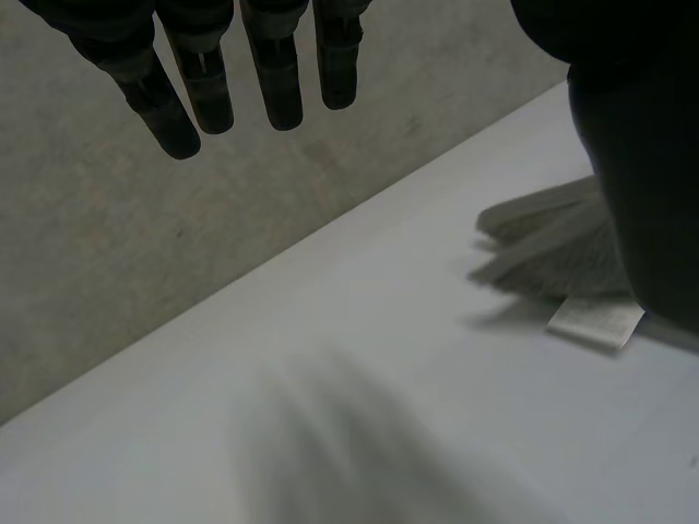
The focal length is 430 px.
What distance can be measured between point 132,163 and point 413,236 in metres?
0.38

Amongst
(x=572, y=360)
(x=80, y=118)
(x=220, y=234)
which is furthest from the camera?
(x=220, y=234)

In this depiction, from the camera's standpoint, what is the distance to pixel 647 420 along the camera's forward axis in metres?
0.18

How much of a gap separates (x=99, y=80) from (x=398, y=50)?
0.44m

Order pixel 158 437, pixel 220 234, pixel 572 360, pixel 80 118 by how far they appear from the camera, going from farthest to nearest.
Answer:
1. pixel 220 234
2. pixel 80 118
3. pixel 158 437
4. pixel 572 360

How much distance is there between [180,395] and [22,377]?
1.010 ft

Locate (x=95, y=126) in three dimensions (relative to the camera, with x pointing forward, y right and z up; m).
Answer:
(0.532, -0.319, 0.175)

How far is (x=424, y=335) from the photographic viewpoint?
1.012 feet

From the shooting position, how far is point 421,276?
1.278 ft

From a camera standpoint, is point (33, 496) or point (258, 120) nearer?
point (33, 496)

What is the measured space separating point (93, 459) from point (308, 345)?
0.683 ft

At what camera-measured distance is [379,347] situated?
0.32 metres

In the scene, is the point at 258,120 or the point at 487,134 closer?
the point at 258,120

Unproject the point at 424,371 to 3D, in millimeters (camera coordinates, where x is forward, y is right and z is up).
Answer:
(274, 47, -68)

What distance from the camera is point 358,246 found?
53.2 cm

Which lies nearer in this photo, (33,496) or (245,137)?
(33,496)

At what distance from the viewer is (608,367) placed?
216mm

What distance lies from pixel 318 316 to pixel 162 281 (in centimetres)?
30.1

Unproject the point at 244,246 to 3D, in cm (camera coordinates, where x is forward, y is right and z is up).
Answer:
(64.1, -15.9, 2.9)

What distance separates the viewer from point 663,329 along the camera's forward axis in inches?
8.76

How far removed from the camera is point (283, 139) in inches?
25.10

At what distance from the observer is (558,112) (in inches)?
26.21

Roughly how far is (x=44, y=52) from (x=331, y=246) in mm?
409
